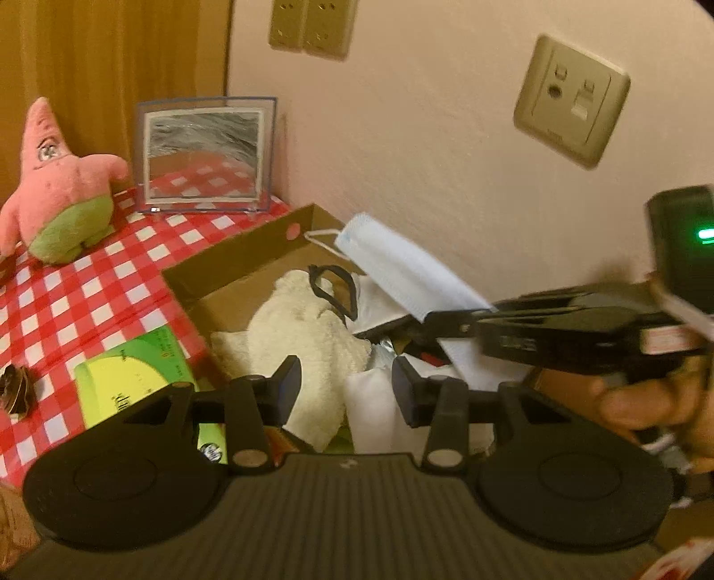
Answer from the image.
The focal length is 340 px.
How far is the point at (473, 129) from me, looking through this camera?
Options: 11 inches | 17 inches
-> 11 inches
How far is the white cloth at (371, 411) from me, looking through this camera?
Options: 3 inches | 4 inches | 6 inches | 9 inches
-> 9 inches
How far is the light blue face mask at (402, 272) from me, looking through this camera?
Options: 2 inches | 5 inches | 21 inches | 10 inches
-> 10 inches
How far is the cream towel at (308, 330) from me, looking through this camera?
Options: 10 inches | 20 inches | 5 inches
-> 10 inches
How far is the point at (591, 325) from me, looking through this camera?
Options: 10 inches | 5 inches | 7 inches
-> 5 inches
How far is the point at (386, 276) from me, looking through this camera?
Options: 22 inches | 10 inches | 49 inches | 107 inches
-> 10 inches
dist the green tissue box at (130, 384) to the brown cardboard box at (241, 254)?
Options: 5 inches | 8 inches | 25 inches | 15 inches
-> 8 inches
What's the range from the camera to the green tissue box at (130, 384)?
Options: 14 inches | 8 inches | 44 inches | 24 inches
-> 8 inches
